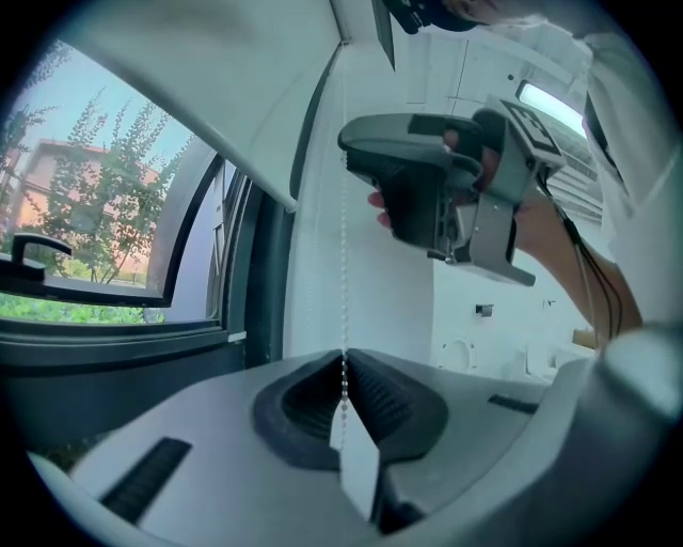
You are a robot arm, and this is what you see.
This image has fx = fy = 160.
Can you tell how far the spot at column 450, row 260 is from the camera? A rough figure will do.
about 13 cm
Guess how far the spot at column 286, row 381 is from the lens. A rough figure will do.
about 6 cm
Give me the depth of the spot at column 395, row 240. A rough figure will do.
about 23 cm
